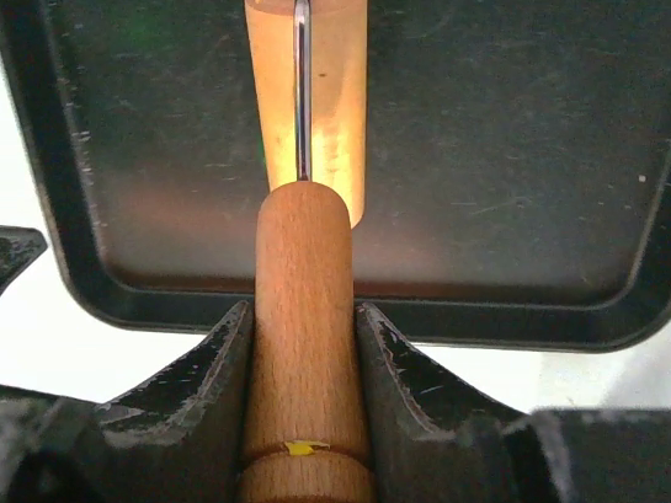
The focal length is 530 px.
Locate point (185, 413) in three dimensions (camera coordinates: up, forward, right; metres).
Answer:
(-0.024, 0.076, -0.022)

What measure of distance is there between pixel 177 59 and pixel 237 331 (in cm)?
19.5

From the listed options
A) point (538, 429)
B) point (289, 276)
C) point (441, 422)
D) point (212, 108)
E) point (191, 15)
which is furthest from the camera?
point (212, 108)

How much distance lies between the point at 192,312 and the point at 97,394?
0.12 meters

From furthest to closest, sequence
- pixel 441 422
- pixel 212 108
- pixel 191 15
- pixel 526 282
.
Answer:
pixel 526 282
pixel 212 108
pixel 191 15
pixel 441 422

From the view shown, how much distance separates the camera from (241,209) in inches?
11.89

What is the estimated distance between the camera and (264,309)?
0.13 meters

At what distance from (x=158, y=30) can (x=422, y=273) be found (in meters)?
0.19

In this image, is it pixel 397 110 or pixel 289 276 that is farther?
pixel 397 110

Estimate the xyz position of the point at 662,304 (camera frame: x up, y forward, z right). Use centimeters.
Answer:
(-2.8, 29.0, 17.4)

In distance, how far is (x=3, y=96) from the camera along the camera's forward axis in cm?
28.0

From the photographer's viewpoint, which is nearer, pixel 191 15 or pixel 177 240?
pixel 191 15

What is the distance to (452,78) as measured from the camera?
26.1cm

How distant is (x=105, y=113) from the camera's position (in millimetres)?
281

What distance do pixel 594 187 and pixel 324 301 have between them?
0.21 m

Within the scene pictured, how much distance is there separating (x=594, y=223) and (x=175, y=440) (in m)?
0.28

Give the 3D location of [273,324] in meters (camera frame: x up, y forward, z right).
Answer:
(-0.017, 0.126, -0.015)

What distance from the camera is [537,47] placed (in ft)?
0.83

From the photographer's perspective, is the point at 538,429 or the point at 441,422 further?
the point at 441,422

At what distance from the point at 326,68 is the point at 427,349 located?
0.21m

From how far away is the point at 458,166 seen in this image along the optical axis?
11.12 inches

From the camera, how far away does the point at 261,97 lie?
0.599ft

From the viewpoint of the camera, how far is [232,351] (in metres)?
0.11
